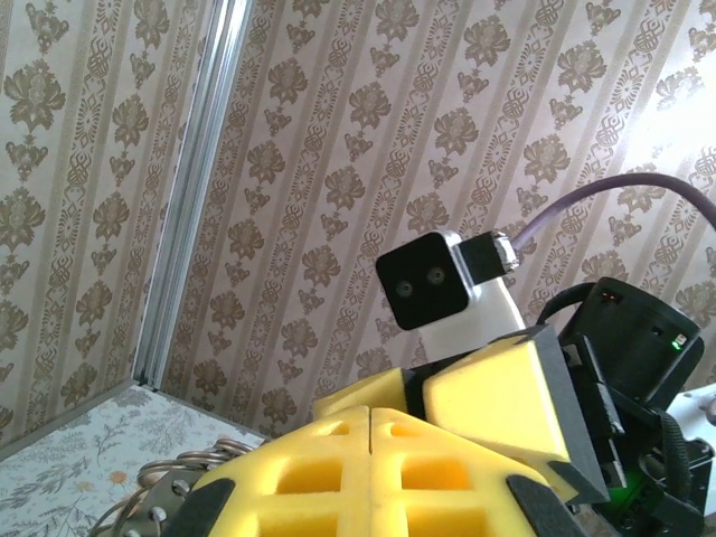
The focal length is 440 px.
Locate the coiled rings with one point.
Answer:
[194,457]

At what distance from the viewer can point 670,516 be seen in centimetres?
22.2

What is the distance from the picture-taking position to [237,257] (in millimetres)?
762

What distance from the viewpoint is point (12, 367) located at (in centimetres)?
53.9

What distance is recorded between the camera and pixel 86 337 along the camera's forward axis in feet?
2.134

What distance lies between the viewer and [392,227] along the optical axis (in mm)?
705

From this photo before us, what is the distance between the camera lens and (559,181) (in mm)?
650

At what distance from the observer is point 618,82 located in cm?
61.7

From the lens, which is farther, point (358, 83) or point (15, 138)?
point (358, 83)

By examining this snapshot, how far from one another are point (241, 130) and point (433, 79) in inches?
12.71

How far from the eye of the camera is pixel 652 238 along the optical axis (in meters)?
0.638

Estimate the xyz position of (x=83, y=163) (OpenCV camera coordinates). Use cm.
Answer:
(-34.7, -13.1, 53.8)

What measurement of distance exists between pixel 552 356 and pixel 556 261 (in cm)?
58.4

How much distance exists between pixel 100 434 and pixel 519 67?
805mm

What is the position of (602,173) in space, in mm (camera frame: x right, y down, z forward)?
(355, -141, 638)

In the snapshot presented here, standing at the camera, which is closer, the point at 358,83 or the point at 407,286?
the point at 407,286

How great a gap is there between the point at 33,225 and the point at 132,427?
0.325 meters

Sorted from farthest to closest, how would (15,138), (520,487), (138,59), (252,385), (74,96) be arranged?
1. (252,385)
2. (138,59)
3. (74,96)
4. (15,138)
5. (520,487)
